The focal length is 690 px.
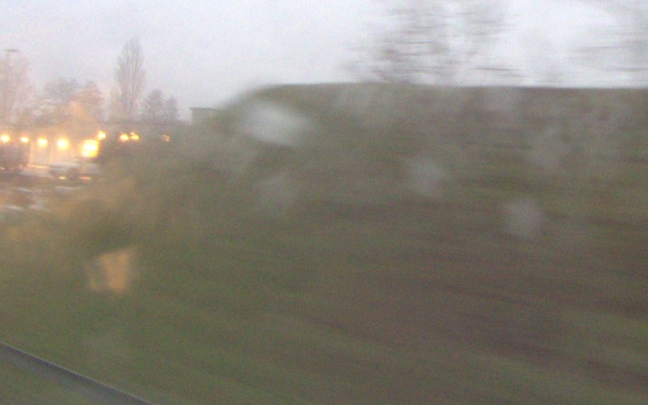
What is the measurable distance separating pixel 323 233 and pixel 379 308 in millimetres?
1637

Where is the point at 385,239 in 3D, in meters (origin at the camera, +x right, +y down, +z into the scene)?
(0.66, 0.38, 7.25)

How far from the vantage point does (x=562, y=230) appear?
20.6 feet

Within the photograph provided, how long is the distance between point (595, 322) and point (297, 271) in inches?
127

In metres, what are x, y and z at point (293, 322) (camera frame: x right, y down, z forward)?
(-0.27, 1.09, 6.62)

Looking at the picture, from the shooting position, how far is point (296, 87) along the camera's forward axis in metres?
13.3

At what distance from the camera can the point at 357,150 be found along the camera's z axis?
926 centimetres

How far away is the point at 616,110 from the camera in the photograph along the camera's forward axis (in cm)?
784

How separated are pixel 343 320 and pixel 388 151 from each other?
307 cm

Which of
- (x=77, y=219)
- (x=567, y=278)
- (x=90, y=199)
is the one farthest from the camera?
(x=90, y=199)

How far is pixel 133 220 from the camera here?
9988mm

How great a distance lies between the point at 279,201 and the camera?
29.2 ft

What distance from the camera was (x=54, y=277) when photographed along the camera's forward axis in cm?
917

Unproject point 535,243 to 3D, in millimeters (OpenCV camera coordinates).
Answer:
(1987, 366, 6293)

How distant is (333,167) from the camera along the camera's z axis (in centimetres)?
907

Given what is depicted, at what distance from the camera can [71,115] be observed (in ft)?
146

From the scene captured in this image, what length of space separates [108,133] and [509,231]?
3648 centimetres

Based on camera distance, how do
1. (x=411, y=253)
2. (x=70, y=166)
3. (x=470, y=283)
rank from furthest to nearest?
(x=70, y=166) > (x=411, y=253) > (x=470, y=283)

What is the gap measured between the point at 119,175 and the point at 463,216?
775 cm

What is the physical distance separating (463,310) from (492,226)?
43.7 inches

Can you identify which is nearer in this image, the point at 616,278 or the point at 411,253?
the point at 616,278

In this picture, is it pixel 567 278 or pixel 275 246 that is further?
pixel 275 246
